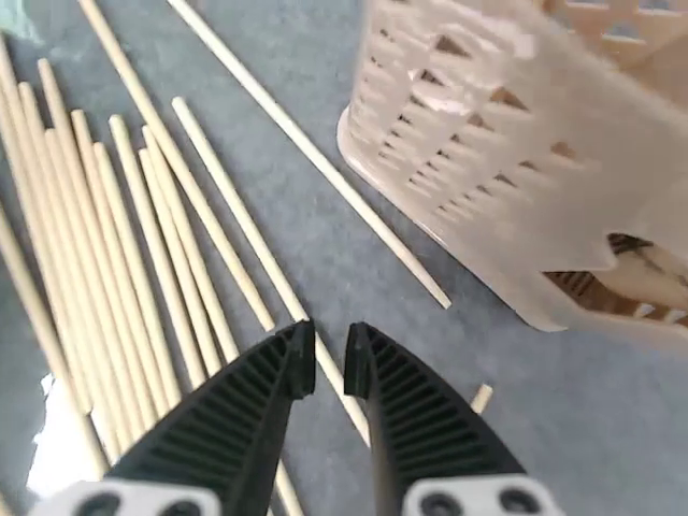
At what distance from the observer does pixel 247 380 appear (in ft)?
0.351

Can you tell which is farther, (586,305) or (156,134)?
(156,134)

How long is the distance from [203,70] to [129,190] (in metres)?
0.065

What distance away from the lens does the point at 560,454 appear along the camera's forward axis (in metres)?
0.226

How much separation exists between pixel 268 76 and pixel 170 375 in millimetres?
142

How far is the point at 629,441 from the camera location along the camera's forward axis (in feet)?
0.746

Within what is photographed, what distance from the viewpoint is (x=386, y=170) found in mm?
199

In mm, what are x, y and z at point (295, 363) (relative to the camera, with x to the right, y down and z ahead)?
(-11, 26, 118)

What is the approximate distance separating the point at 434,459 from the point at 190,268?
0.159m

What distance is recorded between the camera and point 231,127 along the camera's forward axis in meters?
0.225

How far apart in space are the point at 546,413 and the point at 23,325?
9.33 inches

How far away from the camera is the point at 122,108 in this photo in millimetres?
224

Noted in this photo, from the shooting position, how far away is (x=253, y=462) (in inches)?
3.39

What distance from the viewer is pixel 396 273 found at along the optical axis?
0.225m

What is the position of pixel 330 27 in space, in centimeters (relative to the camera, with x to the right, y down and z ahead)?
(-0.4, -10.6, 22.9)

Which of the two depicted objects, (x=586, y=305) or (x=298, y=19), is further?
(x=298, y=19)

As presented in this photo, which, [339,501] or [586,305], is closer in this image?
[586,305]

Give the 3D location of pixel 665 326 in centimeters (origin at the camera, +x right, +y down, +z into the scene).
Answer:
(9.1, 2.0, 13.6)

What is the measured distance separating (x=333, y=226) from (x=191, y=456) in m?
0.150

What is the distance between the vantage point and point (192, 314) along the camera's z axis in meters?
0.216

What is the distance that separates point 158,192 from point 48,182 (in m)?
0.048
